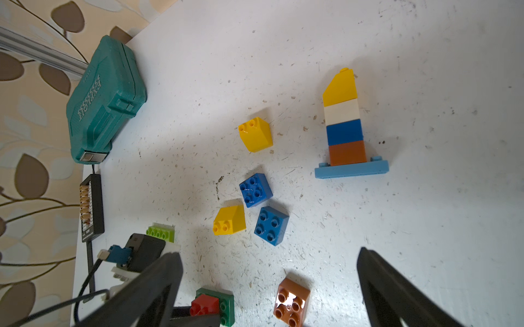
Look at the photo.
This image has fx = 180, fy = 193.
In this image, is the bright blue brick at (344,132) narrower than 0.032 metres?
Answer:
yes
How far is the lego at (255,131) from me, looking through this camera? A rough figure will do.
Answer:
0.23 metres
